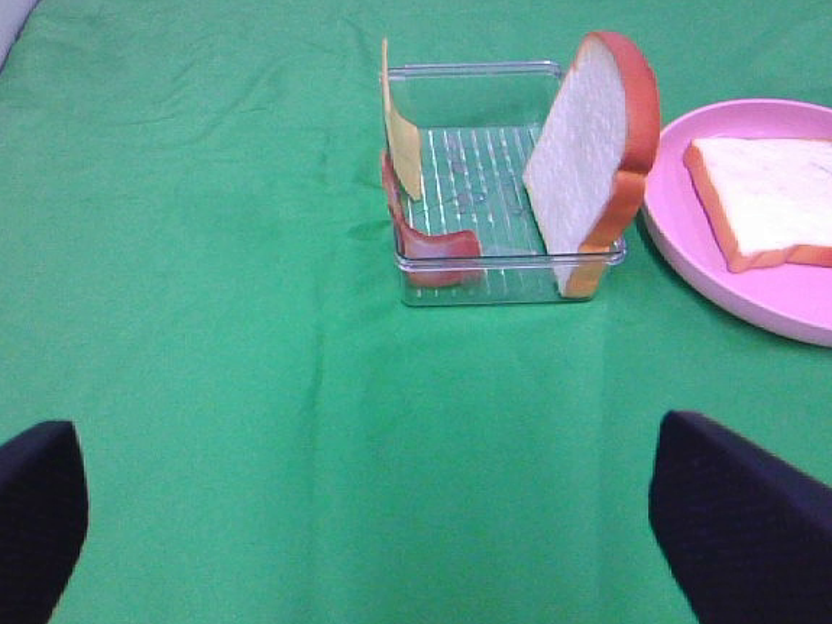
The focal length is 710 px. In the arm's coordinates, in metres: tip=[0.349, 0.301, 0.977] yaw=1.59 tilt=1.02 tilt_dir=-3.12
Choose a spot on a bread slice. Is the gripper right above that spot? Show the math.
Bread slice: pixel (764, 190)
Going straight down, the gripper lands: below the image
Offset right in the image ~ 0.261 m
Offset up in the image ~ 0.281 m
Image right, in the arm's axes = (cos(yaw), sin(yaw)) = (cos(1.59), sin(1.59)) = (-0.019, 1.000)
Image up, in the arm's axes = (-sin(yaw), cos(yaw)) = (-1.000, -0.019)
Move = offset right * image right + offset up * image up = 0.261 * (-0.019, 1.000) + 0.281 * (-1.000, -0.019) = (-0.286, 0.256) m
New position = tip + move = (0.349, 0.301) + (-0.286, 0.256) = (0.063, 0.557) m
Length of the move = sqrt((-0.286)**2 + 0.256**2) = 0.384 m
Lined up (within 0.02 m)? 0.384 >= 0.02, so no
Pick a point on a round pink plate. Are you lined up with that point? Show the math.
Round pink plate: pixel (786, 298)
Going straight down, the gripper lands: below the image
Offset right in the image ~ 0.261 m
Offset up in the image ~ 0.211 m
Image right, in the arm's axes = (cos(yaw), sin(yaw)) = (cos(1.59), sin(1.59)) = (-0.019, 1.000)
Image up, in the arm's axes = (-sin(yaw), cos(yaw)) = (-1.000, -0.019)
Move = offset right * image right + offset up * image up = 0.261 * (-0.019, 1.000) + 0.211 * (-1.000, -0.019) = (-0.216, 0.257) m
New position = tip + move = (0.349, 0.301) + (-0.216, 0.257) = (0.133, 0.558) m
Length of the move = sqrt((-0.216)**2 + 0.257**2) = 0.336 m
Lined up (within 0.02 m)? 0.336 >= 0.02, so no
